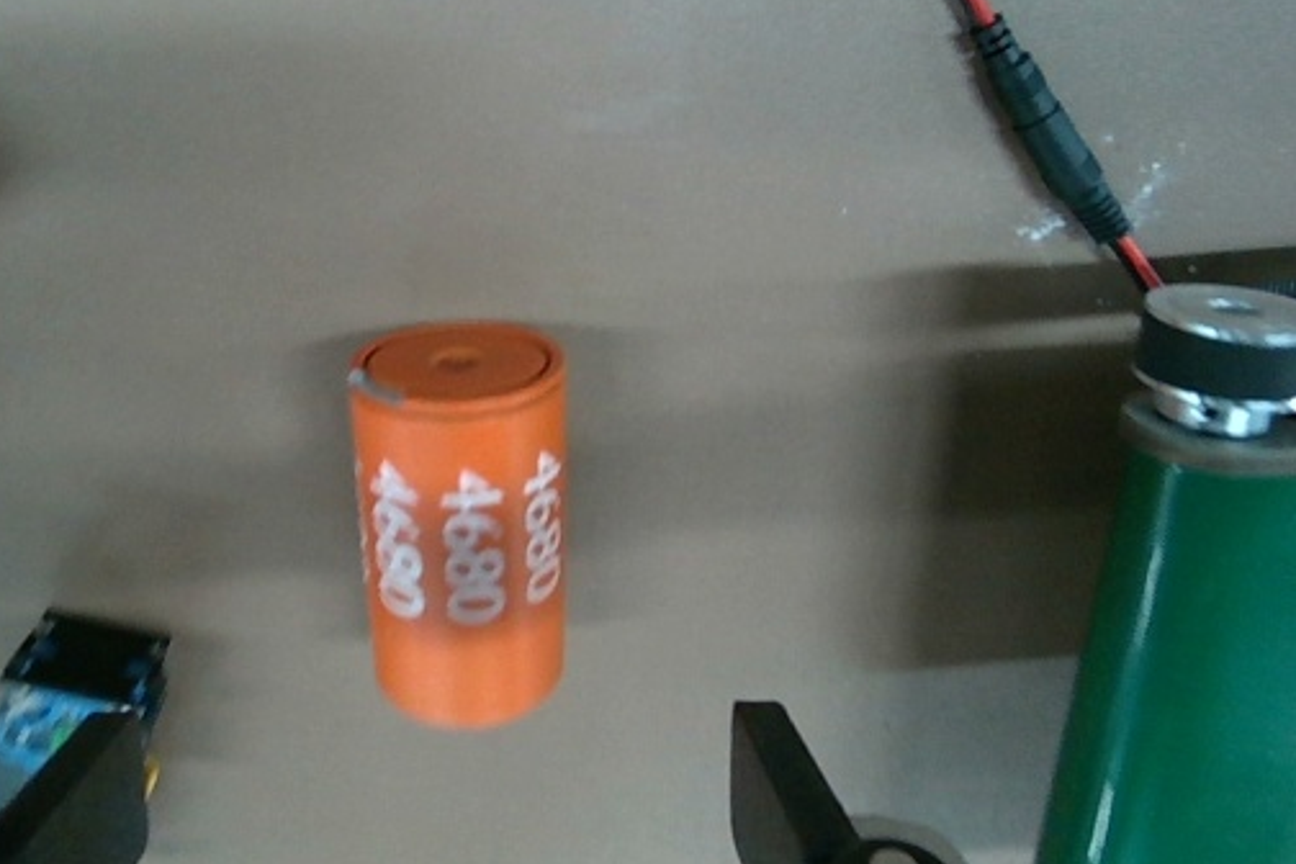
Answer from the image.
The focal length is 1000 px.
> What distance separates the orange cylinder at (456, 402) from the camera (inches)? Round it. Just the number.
8
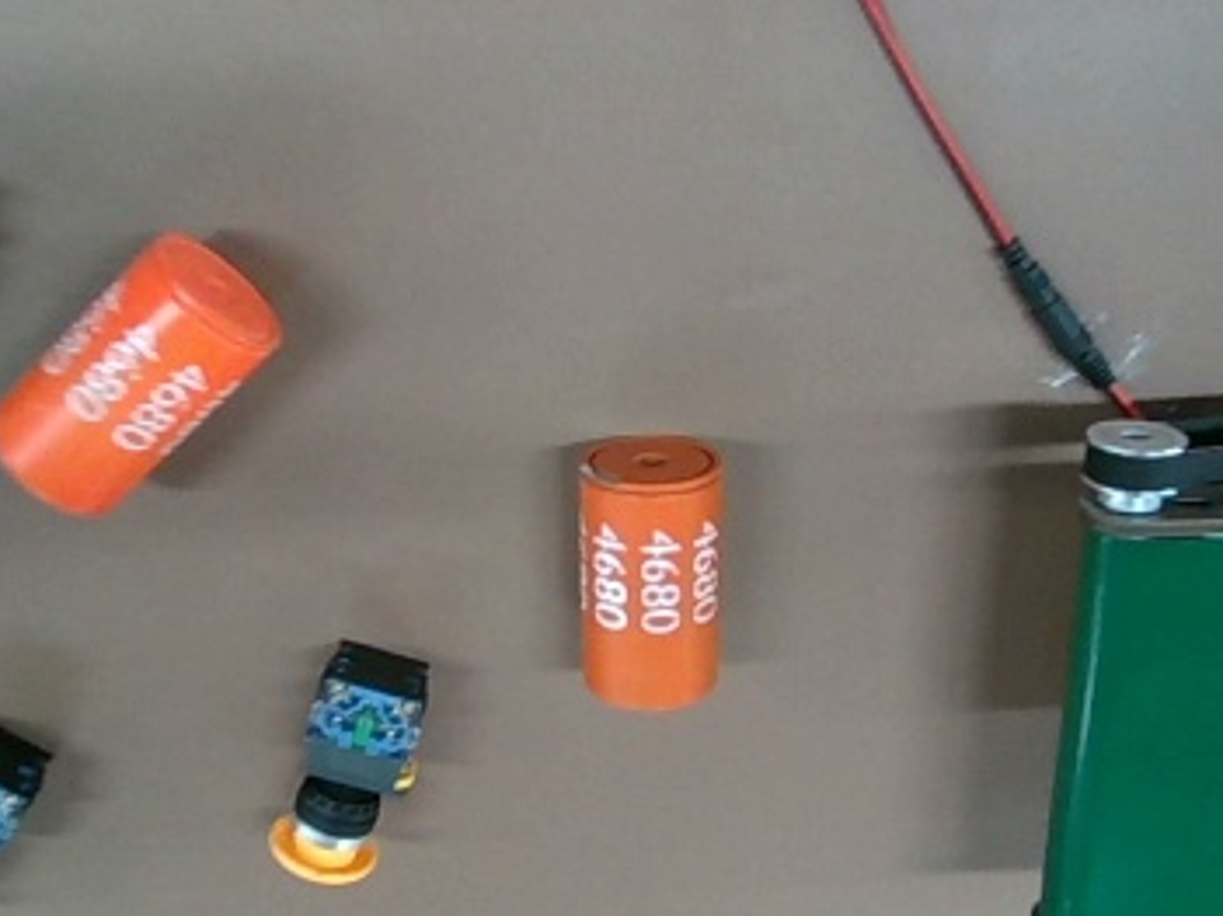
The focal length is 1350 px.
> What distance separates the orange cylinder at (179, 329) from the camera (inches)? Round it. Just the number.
15
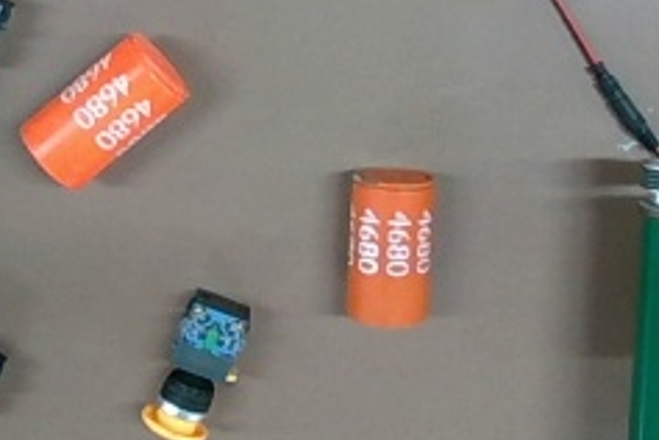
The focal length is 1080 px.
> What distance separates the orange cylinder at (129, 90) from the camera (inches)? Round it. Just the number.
22
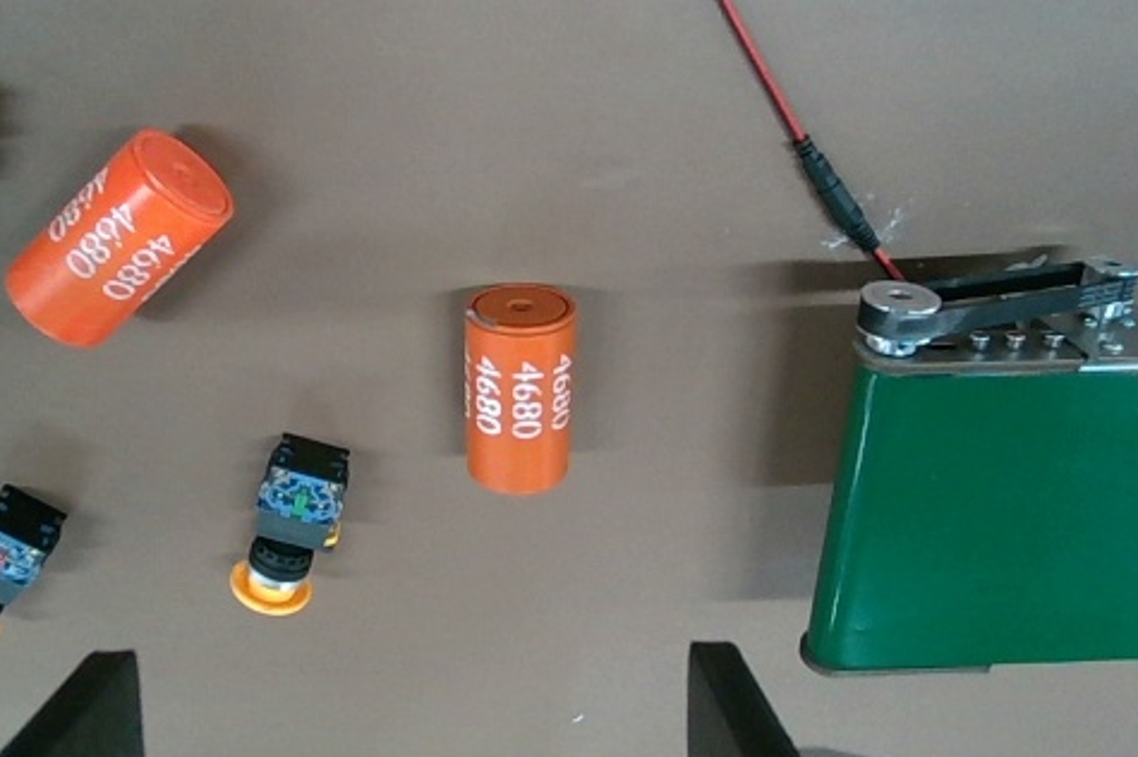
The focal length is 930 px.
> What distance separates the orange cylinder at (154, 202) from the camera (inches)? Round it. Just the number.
13
